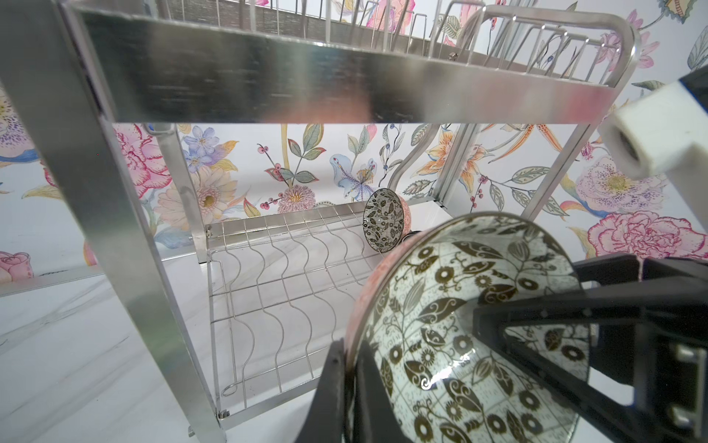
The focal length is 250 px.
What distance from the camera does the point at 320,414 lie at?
0.06 metres

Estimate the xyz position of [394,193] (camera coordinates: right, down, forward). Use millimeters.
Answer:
(82, -39, 471)

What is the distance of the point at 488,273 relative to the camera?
13.6cm

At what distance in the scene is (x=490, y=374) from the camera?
13.6 centimetres

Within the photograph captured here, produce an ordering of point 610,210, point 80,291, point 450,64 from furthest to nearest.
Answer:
point 610,210 → point 80,291 → point 450,64

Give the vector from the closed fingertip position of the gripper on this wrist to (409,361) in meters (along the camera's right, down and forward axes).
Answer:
(0.033, 0.023, 0.040)

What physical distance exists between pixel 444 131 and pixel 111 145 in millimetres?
707

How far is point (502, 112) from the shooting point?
0.557 ft

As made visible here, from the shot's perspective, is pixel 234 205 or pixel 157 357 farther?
pixel 234 205

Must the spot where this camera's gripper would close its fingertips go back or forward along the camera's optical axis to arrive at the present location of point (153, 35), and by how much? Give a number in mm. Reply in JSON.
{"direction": "back", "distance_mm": 18}

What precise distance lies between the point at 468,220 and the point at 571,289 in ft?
0.21

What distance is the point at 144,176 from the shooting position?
0.41m

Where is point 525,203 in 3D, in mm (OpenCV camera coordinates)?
(427, -27, 607)

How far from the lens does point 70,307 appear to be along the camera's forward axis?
1.163 feet

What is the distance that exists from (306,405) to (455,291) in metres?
0.28

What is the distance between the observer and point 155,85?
8.3 cm

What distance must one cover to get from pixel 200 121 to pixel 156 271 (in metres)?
0.08

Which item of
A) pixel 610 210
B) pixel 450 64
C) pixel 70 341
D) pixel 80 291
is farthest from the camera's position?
pixel 610 210

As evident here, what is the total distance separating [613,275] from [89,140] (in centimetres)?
25.5

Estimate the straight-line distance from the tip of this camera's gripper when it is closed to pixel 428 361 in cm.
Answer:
6.8

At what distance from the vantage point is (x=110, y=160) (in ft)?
0.30

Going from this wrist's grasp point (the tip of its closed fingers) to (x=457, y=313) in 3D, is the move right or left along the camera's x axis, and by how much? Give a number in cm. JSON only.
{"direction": "right", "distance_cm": 6.2}

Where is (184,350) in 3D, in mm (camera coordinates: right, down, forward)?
(-111, 84, 166)

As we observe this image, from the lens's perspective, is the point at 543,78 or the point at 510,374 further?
the point at 543,78

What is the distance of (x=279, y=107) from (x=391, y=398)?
13.5 cm

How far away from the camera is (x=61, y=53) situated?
7.3cm

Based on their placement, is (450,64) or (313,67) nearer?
(313,67)
